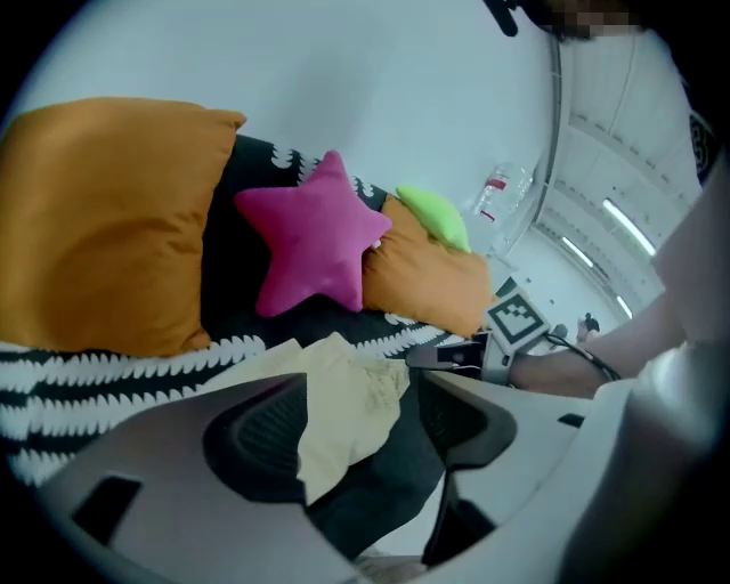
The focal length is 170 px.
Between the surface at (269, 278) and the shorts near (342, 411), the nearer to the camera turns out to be the shorts near (342, 411).
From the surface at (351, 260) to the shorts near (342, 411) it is 0.269 m.
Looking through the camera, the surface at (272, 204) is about 0.272 m away.
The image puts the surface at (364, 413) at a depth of 0.225 m.
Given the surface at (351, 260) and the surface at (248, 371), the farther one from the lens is the surface at (351, 260).
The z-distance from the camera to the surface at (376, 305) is 0.441 m.
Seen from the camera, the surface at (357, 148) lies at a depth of 0.445 m.
